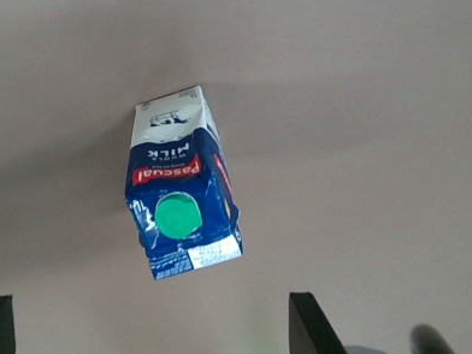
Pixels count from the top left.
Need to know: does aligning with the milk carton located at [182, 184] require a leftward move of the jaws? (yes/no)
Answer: No.
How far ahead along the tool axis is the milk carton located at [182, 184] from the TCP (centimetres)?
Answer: 17.6
